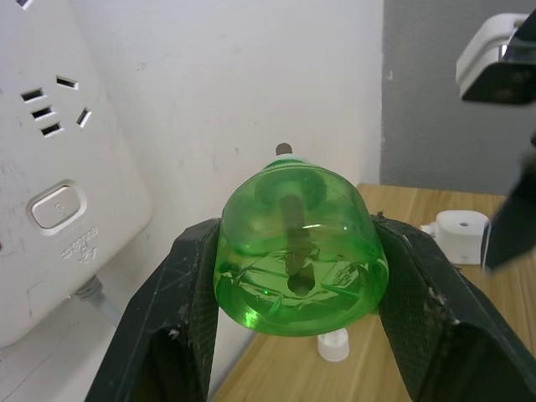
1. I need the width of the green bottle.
roughly 4.4 cm
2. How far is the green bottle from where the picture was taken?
roughly 7.4 cm
